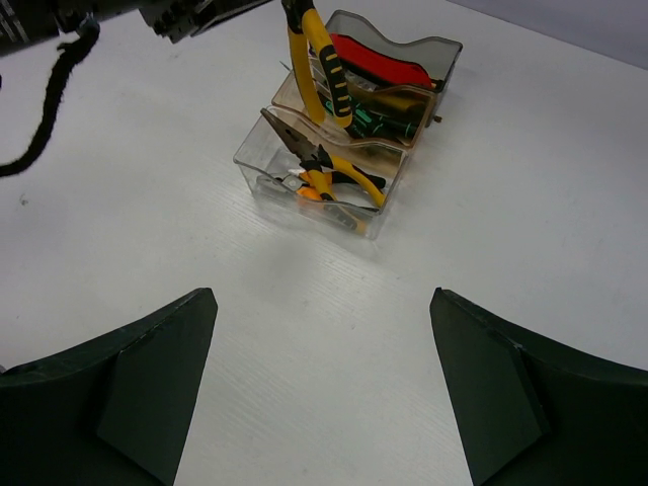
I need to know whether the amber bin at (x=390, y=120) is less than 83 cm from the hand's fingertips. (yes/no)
yes

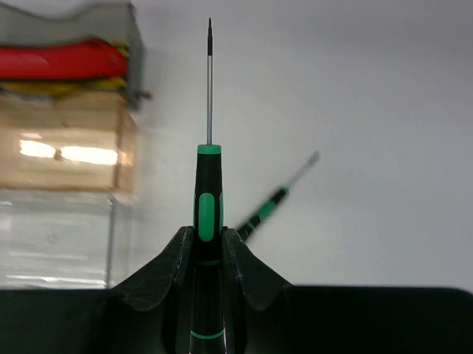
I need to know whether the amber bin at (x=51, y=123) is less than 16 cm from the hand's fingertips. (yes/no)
no

